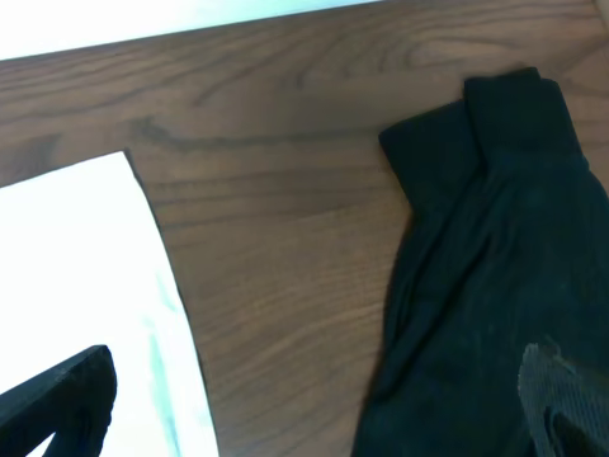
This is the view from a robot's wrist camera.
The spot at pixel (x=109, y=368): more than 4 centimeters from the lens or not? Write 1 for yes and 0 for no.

1

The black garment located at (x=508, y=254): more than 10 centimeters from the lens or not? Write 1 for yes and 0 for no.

1

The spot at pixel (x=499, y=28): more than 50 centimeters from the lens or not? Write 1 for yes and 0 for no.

0

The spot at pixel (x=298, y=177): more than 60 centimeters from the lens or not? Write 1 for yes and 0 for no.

0

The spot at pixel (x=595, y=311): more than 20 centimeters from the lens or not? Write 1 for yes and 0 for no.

1

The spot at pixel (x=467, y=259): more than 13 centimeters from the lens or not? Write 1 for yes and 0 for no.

1

